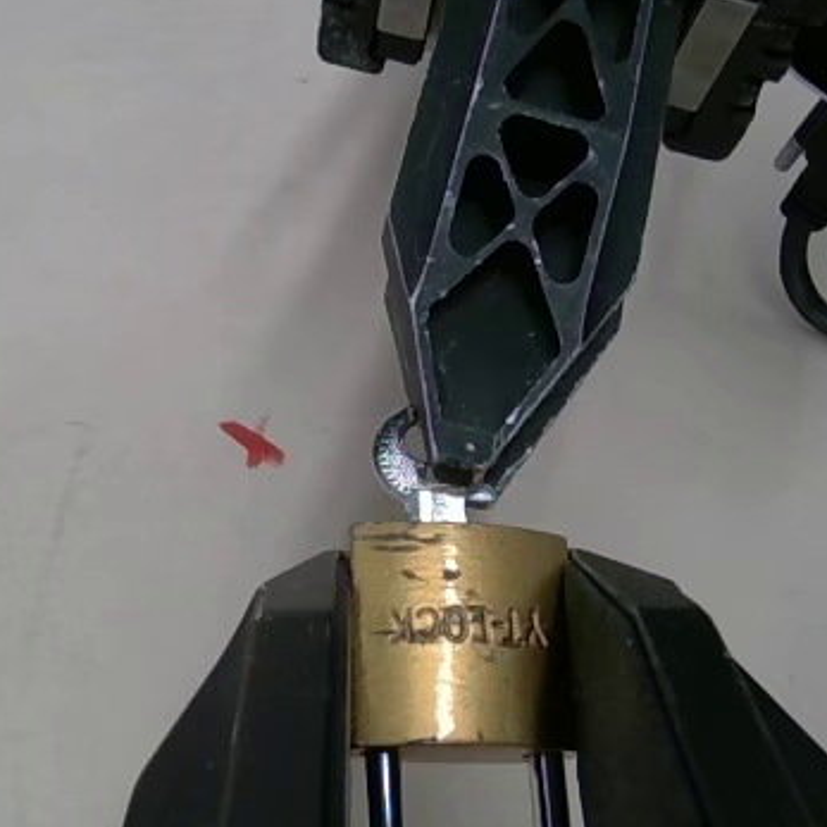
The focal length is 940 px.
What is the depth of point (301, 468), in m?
0.189
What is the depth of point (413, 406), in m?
0.098
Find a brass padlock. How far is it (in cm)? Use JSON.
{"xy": [456, 604], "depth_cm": 9.0}
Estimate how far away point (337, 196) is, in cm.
22.4
